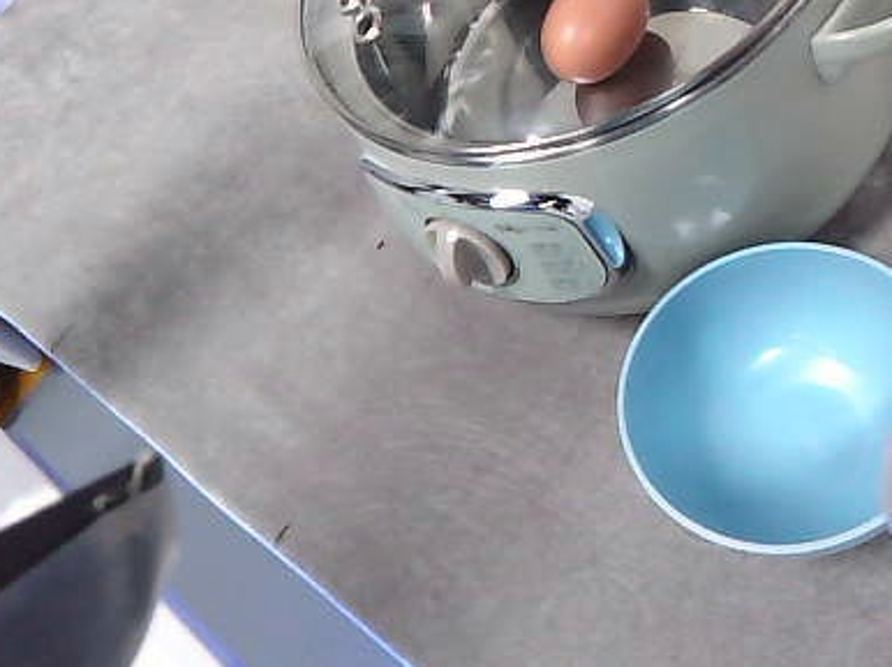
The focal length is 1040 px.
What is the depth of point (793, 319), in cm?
41.5
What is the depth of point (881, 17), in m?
0.374
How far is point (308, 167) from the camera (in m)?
0.607
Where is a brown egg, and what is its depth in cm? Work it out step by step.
Location: (597, 19)
Edge pixels: (553, 3), (636, 44)
Apparent span = sqrt((636 - 553)^2 + (44 - 3)^2) = 93 px
Actual span ≈ 4.1 cm
Depth = focal length * actual span / apparent span = 1040 * 4.1 / 93 = 45.8 cm
